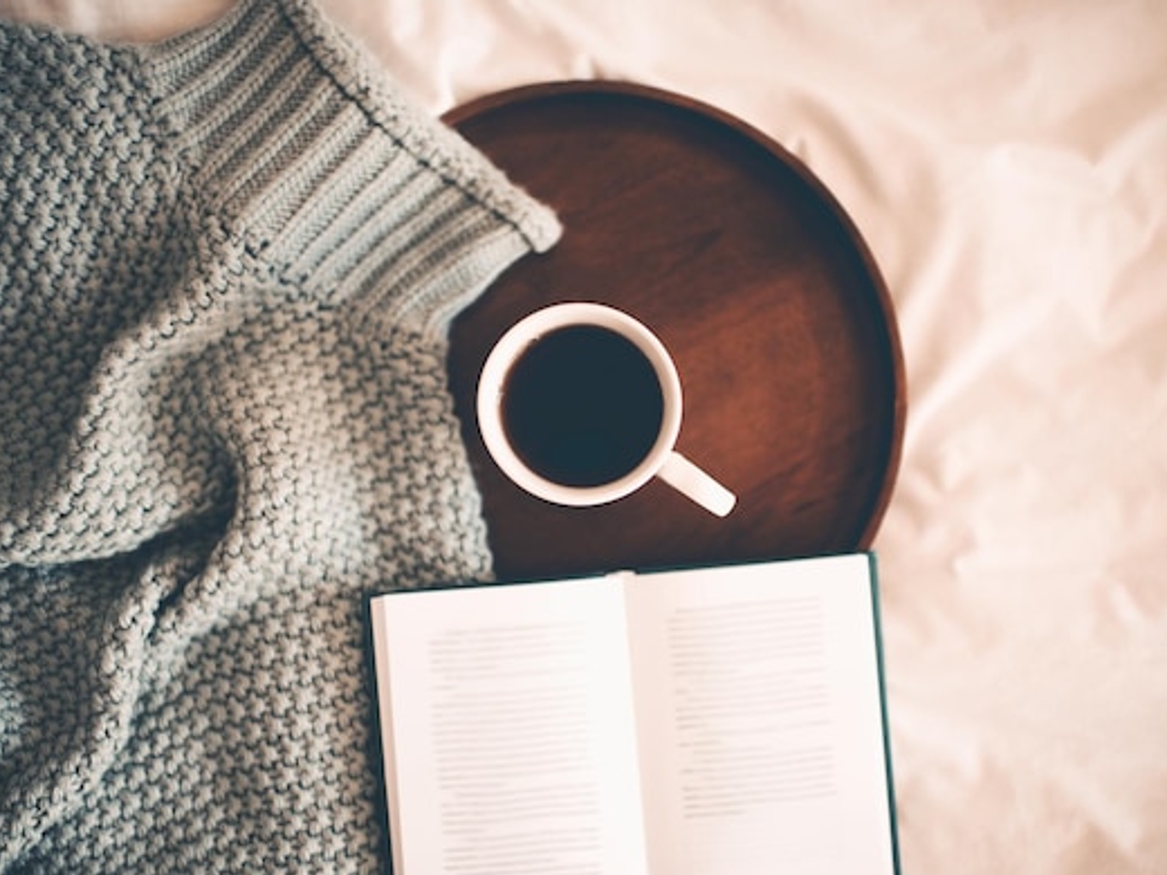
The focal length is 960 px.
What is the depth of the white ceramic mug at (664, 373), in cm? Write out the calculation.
Edge pixels: (492, 348), (734, 506)
Real size: about 17.3 cm
Size in pixels = sqrt((734 - 492)^2 + (506 - 348)^2) = 289 px
Depth = focal length * real size / size in pixels = 960 * 17.3 / 289 = 57.5 cm
